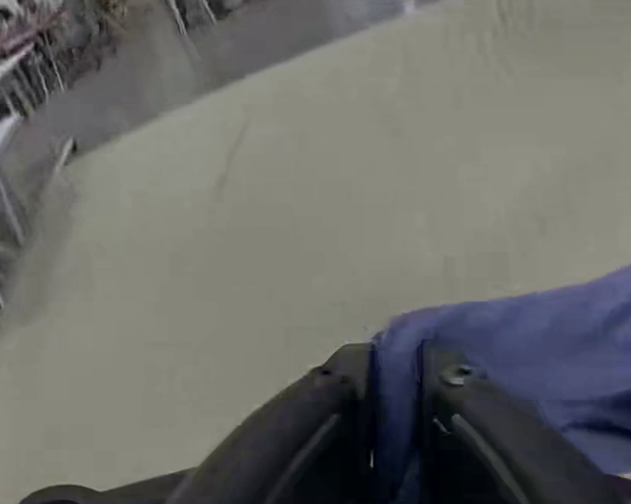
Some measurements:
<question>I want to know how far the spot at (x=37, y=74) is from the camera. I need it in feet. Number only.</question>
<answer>13.6</answer>
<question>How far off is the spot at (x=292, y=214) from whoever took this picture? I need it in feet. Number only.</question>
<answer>2.7</answer>
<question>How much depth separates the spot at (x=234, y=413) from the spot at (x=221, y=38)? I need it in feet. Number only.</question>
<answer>8.8</answer>
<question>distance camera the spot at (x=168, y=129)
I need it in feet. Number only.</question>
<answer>4.1</answer>
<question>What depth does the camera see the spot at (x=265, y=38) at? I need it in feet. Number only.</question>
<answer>9.6</answer>
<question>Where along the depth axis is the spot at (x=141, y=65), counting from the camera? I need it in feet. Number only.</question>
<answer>11.6</answer>
